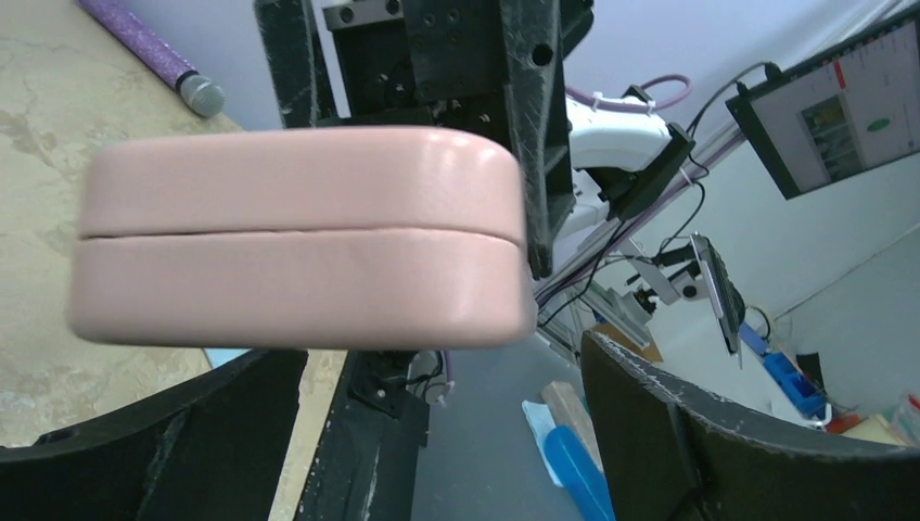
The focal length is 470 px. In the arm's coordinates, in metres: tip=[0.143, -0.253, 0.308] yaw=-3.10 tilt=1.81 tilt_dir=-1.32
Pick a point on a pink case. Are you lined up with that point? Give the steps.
Pink case: at (330, 238)
Going straight down, the gripper lands: below the picture
Gap right in the picture ≈ -0.053 m
Gap up in the picture ≈ -0.062 m (measured in the arm's xy plane; from this camera angle, the point appears above the landing spot)
Picture right, in the arm's axes = (cos(yaw), sin(yaw)) = (cos(-3.10), sin(-3.10)) = (-0.999, -0.042)
Picture up, in the arm's axes = (-sin(yaw), cos(yaw)) = (0.042, -0.999)
Move = gap right × picture right + gap up × picture up = -0.053 × (-0.999, -0.042) + (-0.062) × (0.042, -0.999) = (0.050, 0.064) m
New position = tip + move = (0.143, -0.253) + (0.050, 0.064) = (0.193, -0.189) m
Distance to move = √(0.050² + 0.064²) = 0.081 m
Lined up (within 0.02 m)? 0.081 ≥ 0.02, so no
